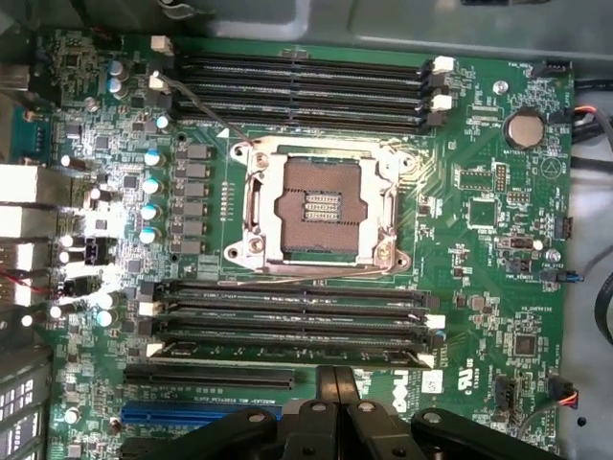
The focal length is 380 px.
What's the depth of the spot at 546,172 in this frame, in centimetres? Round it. 22 centimetres
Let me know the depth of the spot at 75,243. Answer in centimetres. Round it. 20 centimetres
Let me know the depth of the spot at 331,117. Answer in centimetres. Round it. 21 centimetres
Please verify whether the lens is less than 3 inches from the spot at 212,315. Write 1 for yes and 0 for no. 0
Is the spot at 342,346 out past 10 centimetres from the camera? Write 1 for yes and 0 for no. 1
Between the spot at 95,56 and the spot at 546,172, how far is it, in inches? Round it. 10 inches
